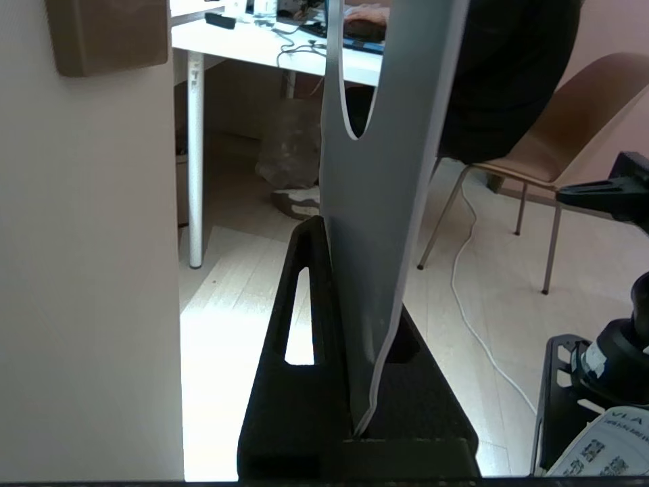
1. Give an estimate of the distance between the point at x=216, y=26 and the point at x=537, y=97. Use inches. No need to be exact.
34
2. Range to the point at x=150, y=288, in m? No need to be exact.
0.40
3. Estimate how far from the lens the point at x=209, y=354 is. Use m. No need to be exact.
1.16
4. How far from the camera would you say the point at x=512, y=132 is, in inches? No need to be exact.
51
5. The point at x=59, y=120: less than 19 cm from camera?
Nope
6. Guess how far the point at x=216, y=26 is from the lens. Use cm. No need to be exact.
111
